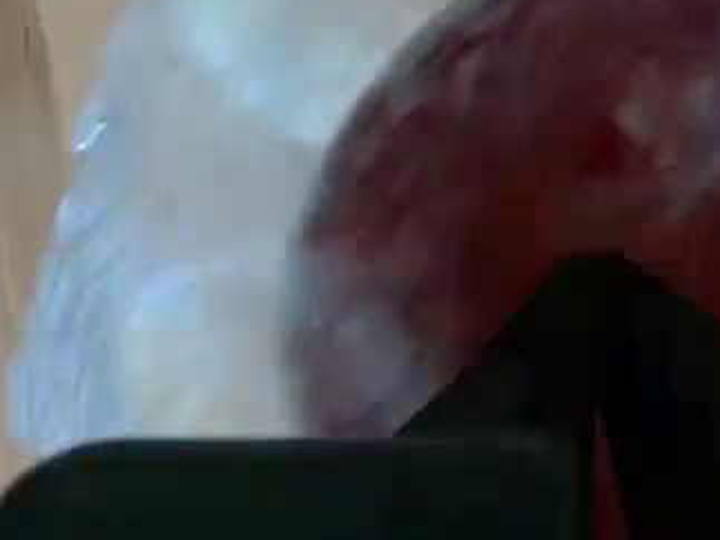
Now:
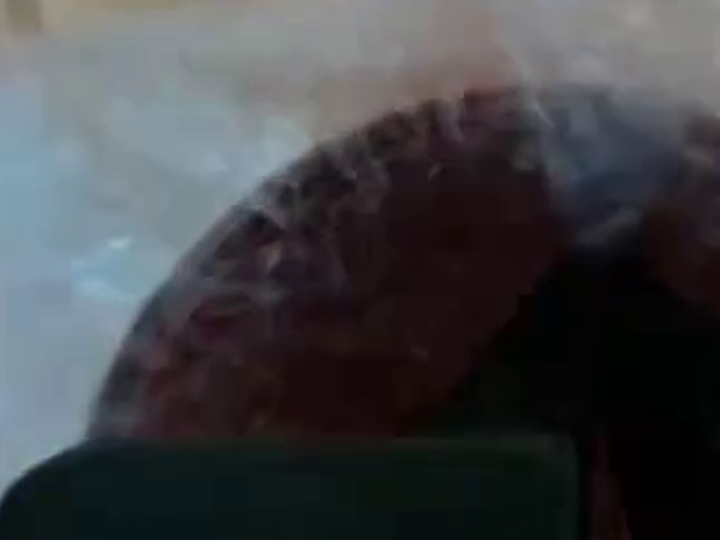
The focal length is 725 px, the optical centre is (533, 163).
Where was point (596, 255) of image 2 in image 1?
moved
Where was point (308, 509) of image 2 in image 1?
on the gripper
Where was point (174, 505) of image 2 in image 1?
on the gripper
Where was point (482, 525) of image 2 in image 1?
on the gripper
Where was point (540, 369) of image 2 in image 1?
on the gripper
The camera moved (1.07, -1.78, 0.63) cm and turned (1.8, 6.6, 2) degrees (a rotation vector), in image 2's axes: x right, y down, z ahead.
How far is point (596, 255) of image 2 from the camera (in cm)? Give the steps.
In image 1: it moved, so can't triangulate
Estimated depth: about 9.9 cm
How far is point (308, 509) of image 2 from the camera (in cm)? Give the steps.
In image 1: it moves with the camera, so can't triangulate
Estimated depth: about 3.4 cm
